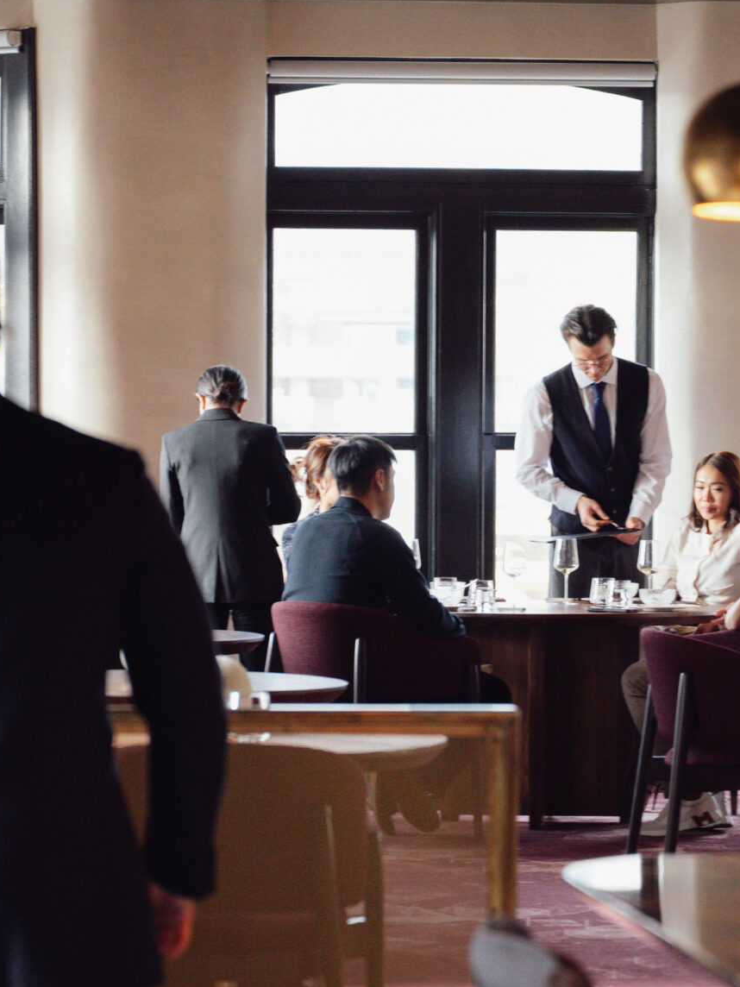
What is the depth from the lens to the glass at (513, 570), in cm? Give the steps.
Edges: (513, 537), (514, 606)
Real size across the line of sight ≈ 24.8 cm
Size in pixels = sqrt((514 - 513)^2 + (606 - 537)^2) = 69 px
Focal length ≈ 4290 px
Depth = focal length * real size / size in pixels = 4290 * 24.8 / 69 = 1541.9 cm
